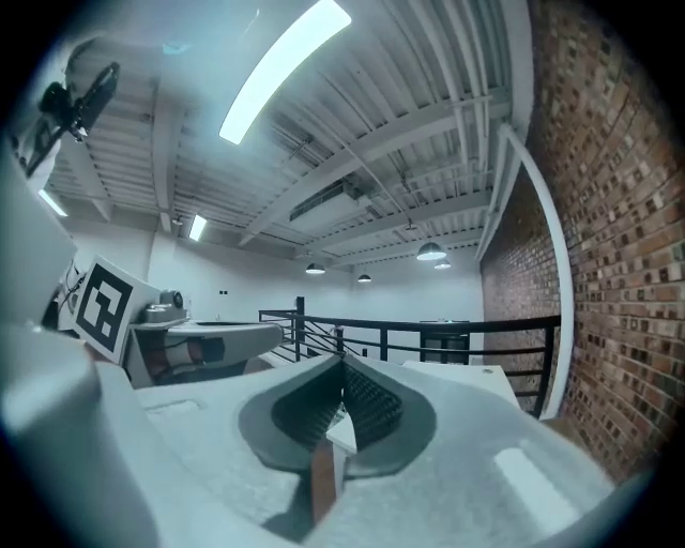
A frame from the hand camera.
Question: Tell me how far it is between point (384,254) and point (340,293). Report lengths in metres. Round it.
Answer: 2.9 m.

Question: Give the depth of the table seen at (454,373) relative to the camera. Report lengths in metres. Round it. Not visible? Then just say "NOT_FOUND".
Answer: 0.7 m.

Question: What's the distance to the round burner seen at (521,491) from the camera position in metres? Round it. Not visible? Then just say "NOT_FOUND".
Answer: NOT_FOUND

